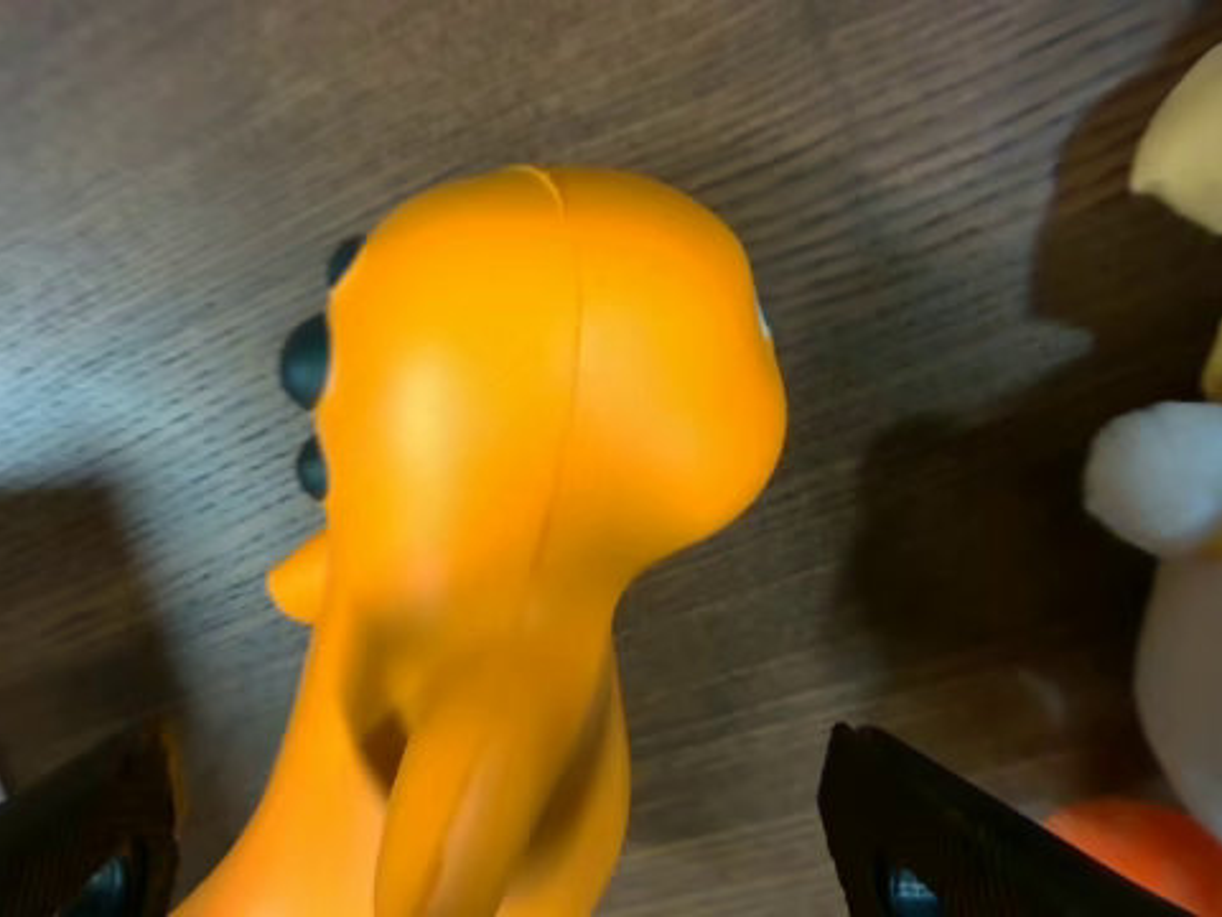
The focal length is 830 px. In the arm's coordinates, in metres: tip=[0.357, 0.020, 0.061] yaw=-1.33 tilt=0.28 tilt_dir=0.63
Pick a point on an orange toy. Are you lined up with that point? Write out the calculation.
Orange toy: pixel (548, 416)
Where the gripper would land: (524, 738)
Error right in the picture ≈ 0.002 m
Error up in the picture ≈ 0.039 m
Picture right, in the arm's axes = (cos(yaw), sin(yaw)) = (cos(-1.33), sin(-1.33)) = (0.238, -0.971)
Picture up, in the arm's axes = (-sin(yaw), cos(yaw)) = (0.971, 0.238)
Move = error right · picture right + error up · picture up = 0.002 · (0.238, -0.971) + 0.039 · (0.971, 0.238) = (0.038, 0.007) m
New position = tip + move = (0.357, 0.020) + (0.038, 0.007) = (0.395, 0.027) m
Distance to move = √(0.038² + 0.007²) = 0.039 m
Lined up (within 0.02 m)? 0.039 ≥ 0.02, so no
